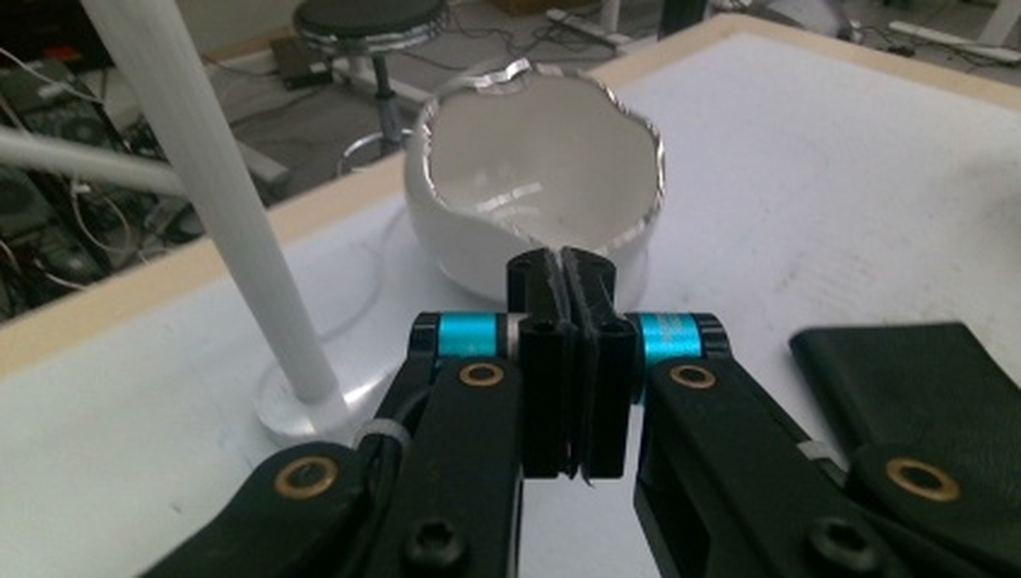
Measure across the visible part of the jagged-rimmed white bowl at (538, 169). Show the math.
True size ≈ 12.9 cm
Edges: (406, 174), (663, 189)
Apparent size = √((663 - 406)² + (189 - 174)²) = 257 px
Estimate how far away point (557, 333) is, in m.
0.09
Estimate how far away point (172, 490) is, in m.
0.23
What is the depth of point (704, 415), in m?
0.07
